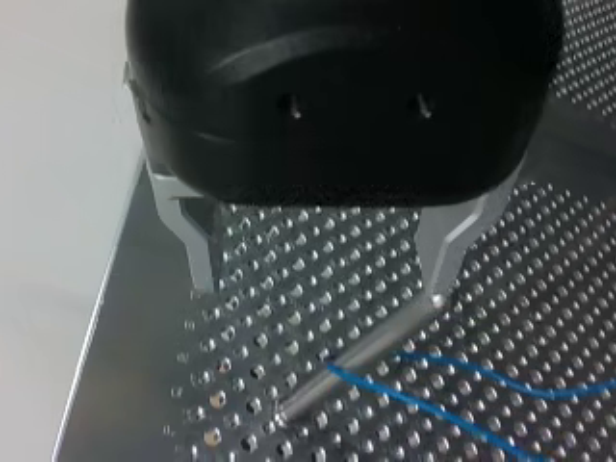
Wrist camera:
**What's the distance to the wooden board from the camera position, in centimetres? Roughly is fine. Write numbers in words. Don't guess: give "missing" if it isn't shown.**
missing

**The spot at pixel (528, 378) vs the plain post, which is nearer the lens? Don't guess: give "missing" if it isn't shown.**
The plain post

